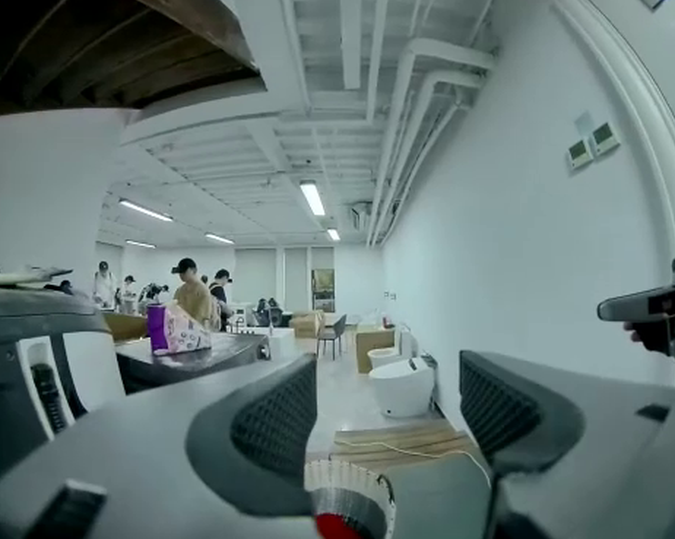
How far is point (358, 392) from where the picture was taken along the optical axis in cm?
266.4

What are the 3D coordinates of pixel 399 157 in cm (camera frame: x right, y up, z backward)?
(53.5, 102.6, -178.8)

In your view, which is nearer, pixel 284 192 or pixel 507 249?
pixel 507 249

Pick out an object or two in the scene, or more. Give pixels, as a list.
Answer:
- basket [335, 482]

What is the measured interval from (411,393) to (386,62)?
2806 mm

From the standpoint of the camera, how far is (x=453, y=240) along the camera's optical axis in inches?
60.30

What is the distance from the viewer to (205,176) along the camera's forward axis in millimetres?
2904

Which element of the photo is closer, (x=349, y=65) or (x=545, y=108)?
(x=545, y=108)

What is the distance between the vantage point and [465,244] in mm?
1344

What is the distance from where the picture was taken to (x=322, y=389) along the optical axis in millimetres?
2844

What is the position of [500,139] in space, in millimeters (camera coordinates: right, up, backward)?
(805, 666, -809)

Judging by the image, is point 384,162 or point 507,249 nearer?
point 507,249

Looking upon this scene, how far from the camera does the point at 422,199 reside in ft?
7.510

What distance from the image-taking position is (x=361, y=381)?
9.760ft

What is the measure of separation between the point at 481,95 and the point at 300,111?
1253 millimetres

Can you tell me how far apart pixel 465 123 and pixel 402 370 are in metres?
2.263

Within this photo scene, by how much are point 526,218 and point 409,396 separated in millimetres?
1928

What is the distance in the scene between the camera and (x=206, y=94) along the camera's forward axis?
1.278 meters
